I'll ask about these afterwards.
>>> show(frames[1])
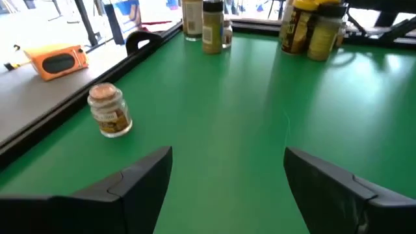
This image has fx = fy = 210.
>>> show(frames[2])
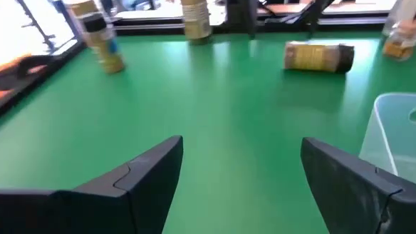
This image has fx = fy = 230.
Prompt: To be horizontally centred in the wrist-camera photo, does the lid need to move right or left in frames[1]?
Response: left

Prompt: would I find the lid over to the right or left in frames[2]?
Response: right

